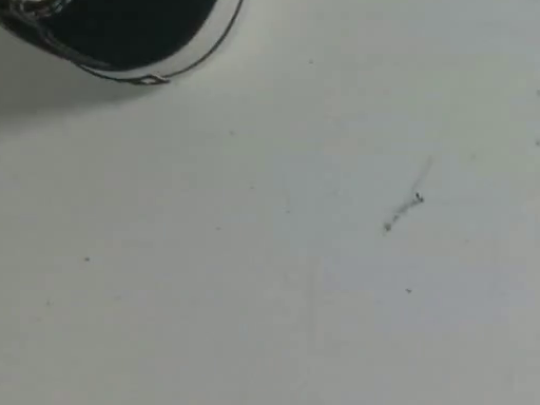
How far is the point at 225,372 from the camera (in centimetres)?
33.5

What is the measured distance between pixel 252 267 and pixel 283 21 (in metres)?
0.085

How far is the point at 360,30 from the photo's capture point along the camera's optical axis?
0.321 metres

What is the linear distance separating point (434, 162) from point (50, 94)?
138 mm

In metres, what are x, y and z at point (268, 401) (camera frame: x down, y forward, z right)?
(0.067, 0.330, 0.000)

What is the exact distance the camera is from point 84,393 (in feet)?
1.145

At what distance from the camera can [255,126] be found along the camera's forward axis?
331 millimetres

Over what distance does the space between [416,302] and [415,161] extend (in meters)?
0.047

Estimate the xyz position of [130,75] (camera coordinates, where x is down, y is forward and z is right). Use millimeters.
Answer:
(-42, 325, -45)

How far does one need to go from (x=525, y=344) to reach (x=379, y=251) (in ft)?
0.187

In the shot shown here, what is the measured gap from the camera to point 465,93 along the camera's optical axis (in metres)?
0.310

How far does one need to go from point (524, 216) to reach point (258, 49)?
0.107 meters

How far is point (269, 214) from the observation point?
1.081 ft

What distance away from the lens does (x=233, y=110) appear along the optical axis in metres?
0.333

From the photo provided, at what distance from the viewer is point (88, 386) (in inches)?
13.72

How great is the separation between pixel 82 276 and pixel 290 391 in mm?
83

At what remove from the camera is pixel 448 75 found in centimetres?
31.2

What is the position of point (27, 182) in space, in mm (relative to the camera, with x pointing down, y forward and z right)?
(-7, 354, -83)
